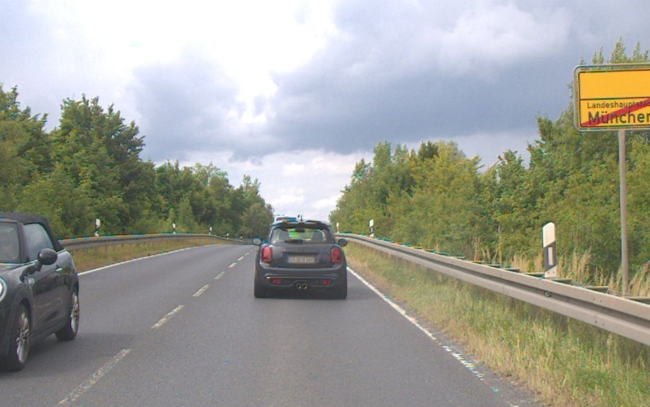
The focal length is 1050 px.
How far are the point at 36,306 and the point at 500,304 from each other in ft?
21.4

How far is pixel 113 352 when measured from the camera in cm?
1135

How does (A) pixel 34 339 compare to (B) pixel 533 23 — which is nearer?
(A) pixel 34 339

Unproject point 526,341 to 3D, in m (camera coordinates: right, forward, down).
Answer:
(2.07, 10.83, 1.35)

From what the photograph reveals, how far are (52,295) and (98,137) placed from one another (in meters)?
51.2

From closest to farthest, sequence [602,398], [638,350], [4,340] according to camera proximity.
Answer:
[602,398], [638,350], [4,340]

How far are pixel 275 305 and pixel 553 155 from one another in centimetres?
1828

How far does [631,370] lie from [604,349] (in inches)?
35.8

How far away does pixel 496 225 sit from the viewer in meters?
29.1

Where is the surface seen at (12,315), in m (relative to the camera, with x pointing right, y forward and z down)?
(-3.09, 10.38, 1.05)

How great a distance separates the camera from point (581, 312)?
10072 millimetres

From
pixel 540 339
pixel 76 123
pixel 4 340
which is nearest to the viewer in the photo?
pixel 4 340

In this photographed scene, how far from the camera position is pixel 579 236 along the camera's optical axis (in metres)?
17.8

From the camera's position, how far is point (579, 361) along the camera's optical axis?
9.31 m

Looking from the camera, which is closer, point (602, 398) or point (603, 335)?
point (602, 398)

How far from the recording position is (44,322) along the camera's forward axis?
10.7m

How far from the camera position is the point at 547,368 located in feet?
30.7

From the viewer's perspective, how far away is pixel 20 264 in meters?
10.8

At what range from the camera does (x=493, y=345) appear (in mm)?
11296

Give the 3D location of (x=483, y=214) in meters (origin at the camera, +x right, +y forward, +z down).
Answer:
(4.18, 27.95, 0.28)

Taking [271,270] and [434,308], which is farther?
[271,270]

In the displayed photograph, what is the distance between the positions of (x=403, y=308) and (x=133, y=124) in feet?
157

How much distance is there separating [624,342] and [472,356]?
86.0 inches
